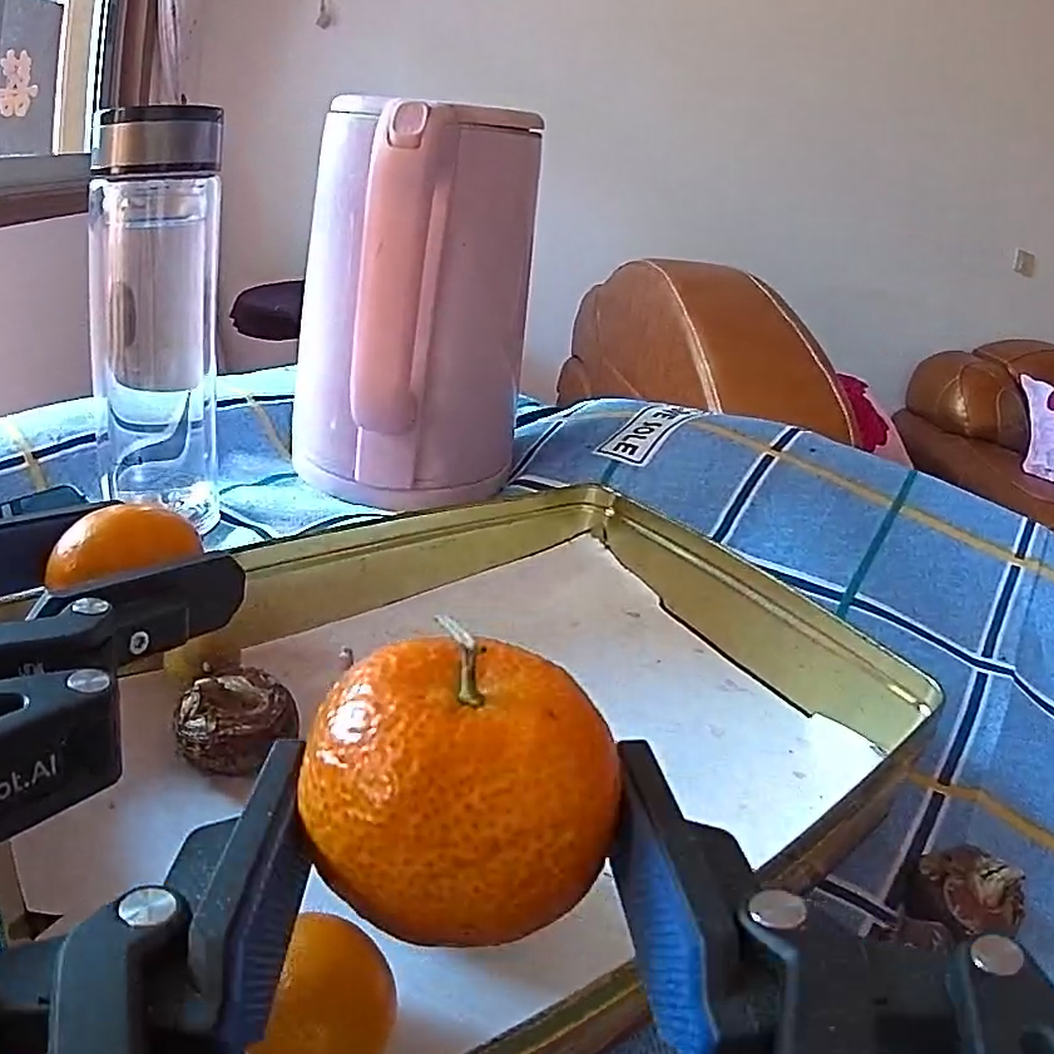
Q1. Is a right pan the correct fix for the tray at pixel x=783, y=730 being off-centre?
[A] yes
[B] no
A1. A

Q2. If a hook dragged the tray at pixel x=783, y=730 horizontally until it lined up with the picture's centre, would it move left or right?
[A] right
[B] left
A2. B

